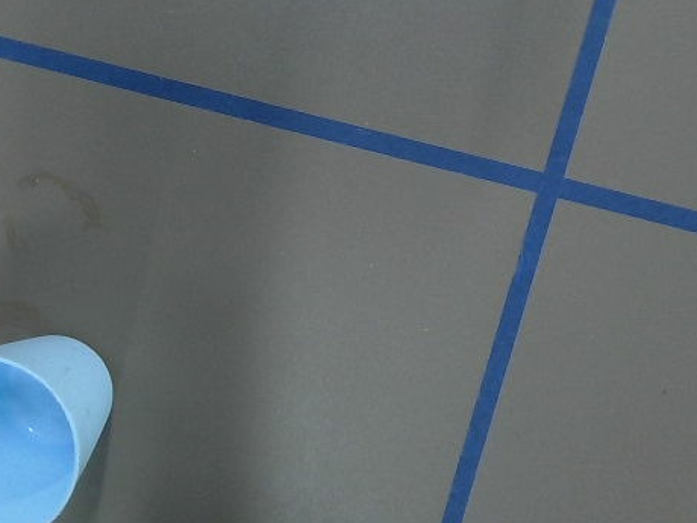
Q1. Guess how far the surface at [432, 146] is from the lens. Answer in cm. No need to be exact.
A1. Around 34 cm

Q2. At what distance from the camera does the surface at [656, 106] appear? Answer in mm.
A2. Around 339 mm

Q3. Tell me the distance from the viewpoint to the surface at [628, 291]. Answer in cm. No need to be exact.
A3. Around 35 cm

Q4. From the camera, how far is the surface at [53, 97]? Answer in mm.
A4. Around 323 mm

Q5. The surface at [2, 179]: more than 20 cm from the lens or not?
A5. Yes

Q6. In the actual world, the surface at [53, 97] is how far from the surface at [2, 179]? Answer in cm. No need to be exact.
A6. Around 5 cm

